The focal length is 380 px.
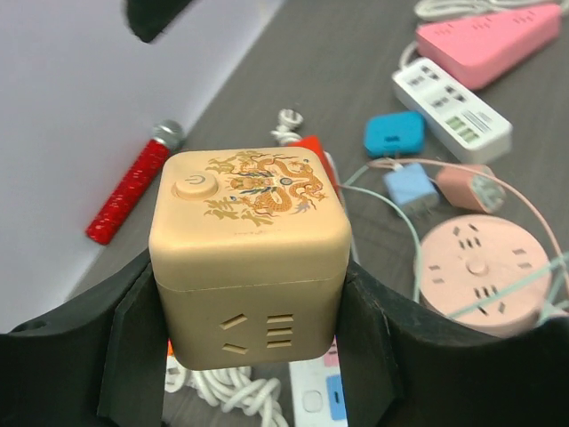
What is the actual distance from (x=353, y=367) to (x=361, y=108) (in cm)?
46.5

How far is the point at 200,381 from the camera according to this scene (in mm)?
357

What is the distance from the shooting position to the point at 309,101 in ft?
1.873

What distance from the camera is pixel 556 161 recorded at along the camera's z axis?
37.9 centimetres

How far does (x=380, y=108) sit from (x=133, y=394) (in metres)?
0.484

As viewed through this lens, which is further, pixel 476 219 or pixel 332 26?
pixel 332 26

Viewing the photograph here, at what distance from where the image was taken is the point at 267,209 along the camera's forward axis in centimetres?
10.8

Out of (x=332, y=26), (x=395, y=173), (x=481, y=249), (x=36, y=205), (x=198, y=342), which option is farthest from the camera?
(x=332, y=26)

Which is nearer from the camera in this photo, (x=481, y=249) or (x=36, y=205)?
(x=481, y=249)

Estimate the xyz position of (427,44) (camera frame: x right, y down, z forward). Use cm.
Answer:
(17.9, -21.3, 48.9)

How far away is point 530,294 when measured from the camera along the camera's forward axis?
0.991 ft

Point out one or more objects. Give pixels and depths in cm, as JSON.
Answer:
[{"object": "beige cube socket", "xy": [250, 240], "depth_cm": 9.9}, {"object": "coil", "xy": [232, 387], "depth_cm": 35.3}]

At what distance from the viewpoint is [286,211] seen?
10.7cm

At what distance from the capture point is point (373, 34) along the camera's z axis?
1.950ft

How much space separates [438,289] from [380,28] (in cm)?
43.7

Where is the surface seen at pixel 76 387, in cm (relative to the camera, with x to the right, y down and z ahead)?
(-3.3, 2.8, 5.9)

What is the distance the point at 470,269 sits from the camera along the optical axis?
1.075ft

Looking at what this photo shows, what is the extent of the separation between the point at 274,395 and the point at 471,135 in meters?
0.316
